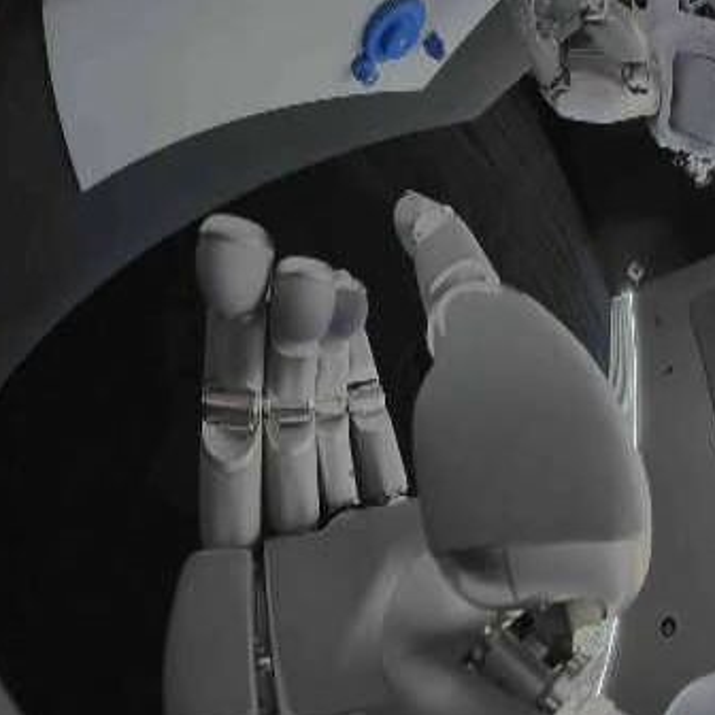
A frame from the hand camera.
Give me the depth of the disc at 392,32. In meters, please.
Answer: 0.173 meters.
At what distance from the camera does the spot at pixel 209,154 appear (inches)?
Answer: 8.1 inches.
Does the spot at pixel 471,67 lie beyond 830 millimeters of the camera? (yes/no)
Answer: No.
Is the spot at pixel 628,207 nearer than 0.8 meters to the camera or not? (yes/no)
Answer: No.
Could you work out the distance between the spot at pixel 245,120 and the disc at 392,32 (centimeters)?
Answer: 13.4 centimeters.
